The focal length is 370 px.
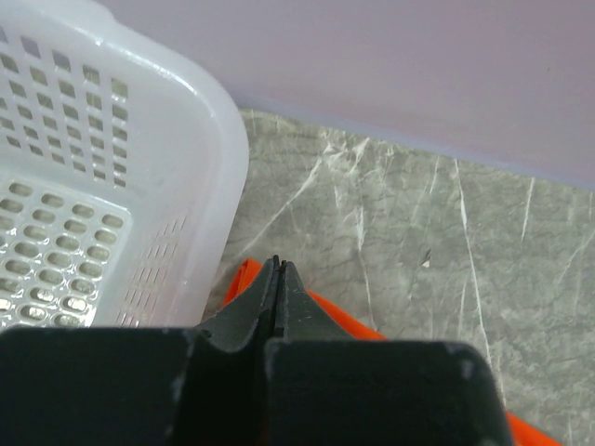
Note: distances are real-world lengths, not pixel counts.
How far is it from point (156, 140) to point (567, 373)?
364mm

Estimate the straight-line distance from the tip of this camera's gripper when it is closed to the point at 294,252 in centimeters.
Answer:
9.4

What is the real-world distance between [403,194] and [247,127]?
129mm

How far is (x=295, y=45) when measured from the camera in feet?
0.681

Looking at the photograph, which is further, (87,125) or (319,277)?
(319,277)

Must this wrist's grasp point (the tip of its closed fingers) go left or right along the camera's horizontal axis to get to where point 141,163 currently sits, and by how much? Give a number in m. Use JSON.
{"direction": "left", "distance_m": 0.068}

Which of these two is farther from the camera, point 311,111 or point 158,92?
point 311,111

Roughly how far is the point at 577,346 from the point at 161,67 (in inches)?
15.16

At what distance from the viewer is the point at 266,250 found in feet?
0.775

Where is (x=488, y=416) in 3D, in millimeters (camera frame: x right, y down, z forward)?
(16, 16, 29)

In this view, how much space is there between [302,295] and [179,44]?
7.07 inches

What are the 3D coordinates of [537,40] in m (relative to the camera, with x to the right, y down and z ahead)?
(0.129, -0.099, 0.193)

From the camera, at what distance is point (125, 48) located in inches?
4.97

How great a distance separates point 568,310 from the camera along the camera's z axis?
1.050 ft

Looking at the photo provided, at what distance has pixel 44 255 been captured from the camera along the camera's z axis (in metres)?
0.189

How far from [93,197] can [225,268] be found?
0.085m

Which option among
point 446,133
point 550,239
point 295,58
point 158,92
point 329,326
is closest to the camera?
point 329,326

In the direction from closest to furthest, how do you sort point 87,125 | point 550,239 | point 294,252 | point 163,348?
1. point 163,348
2. point 87,125
3. point 294,252
4. point 550,239

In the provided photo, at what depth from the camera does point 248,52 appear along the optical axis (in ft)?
0.706

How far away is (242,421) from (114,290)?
6.39 inches

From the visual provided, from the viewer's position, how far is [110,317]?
0.195 metres

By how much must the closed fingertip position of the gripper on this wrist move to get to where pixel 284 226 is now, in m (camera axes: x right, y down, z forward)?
(-0.002, -0.017, 0.095)

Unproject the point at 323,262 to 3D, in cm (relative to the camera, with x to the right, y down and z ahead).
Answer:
(1.9, 2.5, 24.8)

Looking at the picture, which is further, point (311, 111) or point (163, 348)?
point (311, 111)

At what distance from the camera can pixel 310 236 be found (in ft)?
0.816

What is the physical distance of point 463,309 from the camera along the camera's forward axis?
281 mm

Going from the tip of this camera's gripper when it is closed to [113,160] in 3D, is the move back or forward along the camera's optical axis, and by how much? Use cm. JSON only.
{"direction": "forward", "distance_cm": 2.7}
